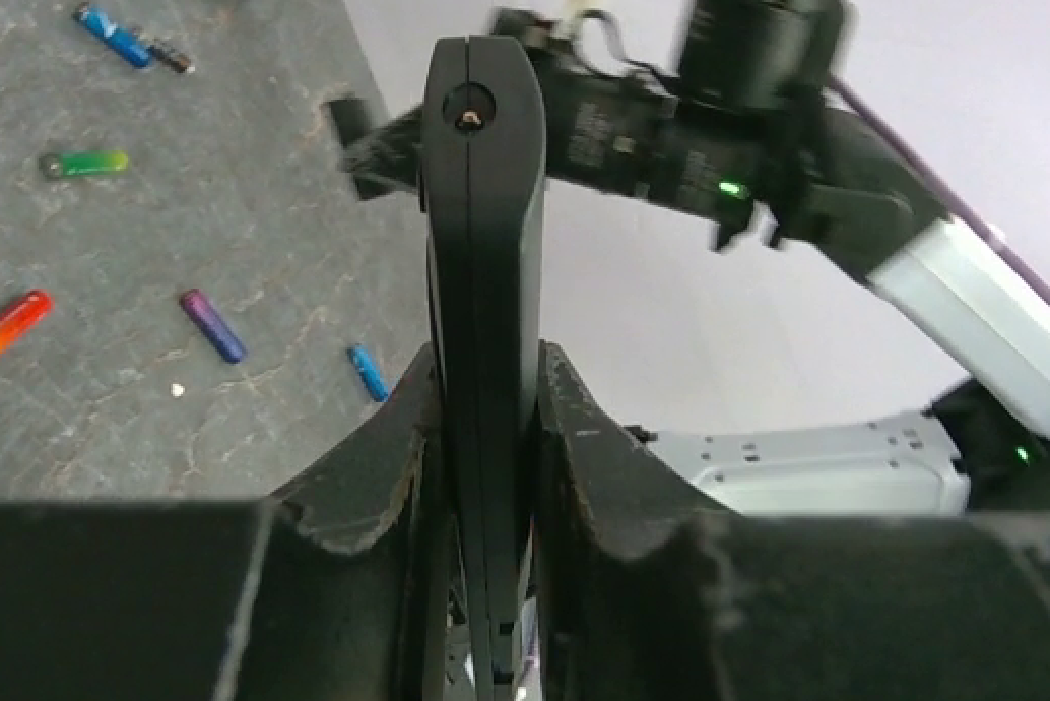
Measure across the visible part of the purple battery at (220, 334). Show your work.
Physical span ≈ 4.3 cm
Opposite edges: (185, 293), (240, 358)
Span in pixels = sqrt((240 - 185)^2 + (358 - 293)^2) = 85 px
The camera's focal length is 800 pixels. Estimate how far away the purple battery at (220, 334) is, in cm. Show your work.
Depth = focal length * physical span / span in pixels = 800 * 4.3 / 85 = 40.5 cm
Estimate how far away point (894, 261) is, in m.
0.40
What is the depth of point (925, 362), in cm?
79.0
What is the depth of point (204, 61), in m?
0.49
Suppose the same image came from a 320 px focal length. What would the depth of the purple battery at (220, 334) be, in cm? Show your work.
Depth = focal length * physical span / span in pixels = 320 * 4.3 / 85 = 16.2 cm
